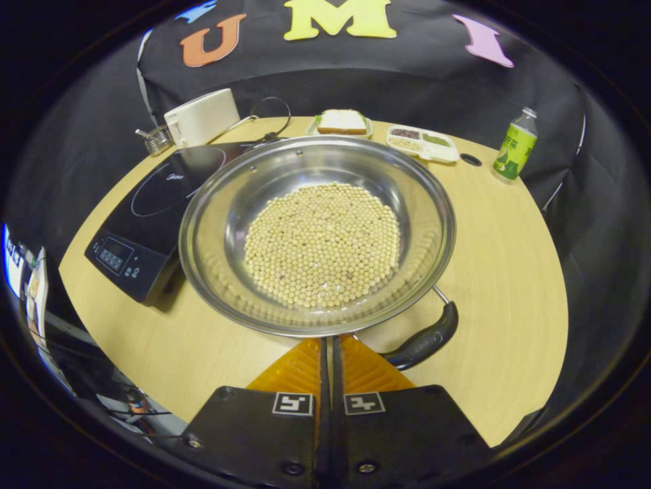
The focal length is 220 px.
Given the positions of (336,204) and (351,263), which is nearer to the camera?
(351,263)

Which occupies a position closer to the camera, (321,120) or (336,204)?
(336,204)

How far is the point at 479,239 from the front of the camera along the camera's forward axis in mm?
259

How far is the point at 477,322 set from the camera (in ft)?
0.62

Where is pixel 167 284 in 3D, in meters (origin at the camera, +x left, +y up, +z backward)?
(0.211, -0.059, -0.232)

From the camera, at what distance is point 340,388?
2.99 inches

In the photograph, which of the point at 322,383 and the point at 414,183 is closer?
the point at 322,383

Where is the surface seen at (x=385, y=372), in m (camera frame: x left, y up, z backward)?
(-0.030, -0.071, -0.088)

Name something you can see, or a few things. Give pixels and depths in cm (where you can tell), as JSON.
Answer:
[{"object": "wooden table", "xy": [501, 286], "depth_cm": 21.1}, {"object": "steel pot", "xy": [318, 238], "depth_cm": 23.2}, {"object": "black induction cooktop", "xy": [162, 196], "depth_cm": 26.9}, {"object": "green bottle", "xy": [516, 146]}]

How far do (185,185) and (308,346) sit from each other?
1.039 feet

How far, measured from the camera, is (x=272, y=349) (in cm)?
18.9

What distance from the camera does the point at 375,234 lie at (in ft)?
0.75

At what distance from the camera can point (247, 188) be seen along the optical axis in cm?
24.6

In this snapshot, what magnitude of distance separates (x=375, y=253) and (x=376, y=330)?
88 millimetres

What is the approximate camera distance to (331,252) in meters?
0.22

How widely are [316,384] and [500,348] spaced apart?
230 mm

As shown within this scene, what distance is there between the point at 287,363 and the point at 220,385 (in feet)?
0.46

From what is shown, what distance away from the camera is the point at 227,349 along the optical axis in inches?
7.38
